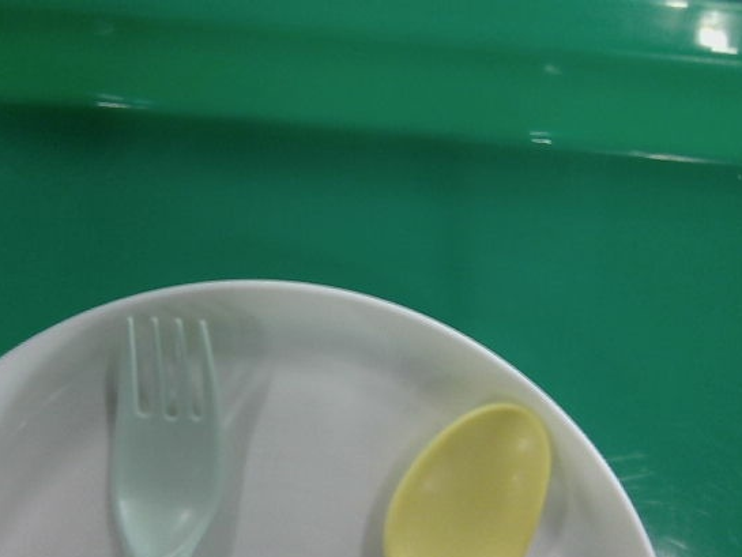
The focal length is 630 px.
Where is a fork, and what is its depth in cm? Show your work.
Location: (168, 425)
Opposite edges: (112, 484), (219, 484)
Size in pixels = 219 − 112 = 107 px
True size ≈ 2.5 cm
Depth = focal length × true size ÷ size in pixels = 630 × 2.5 ÷ 107 = 14.7 cm
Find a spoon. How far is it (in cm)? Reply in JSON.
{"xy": [464, 511], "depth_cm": 14.6}
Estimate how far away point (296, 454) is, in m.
0.150
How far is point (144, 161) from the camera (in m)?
0.152
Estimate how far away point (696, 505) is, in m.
0.159
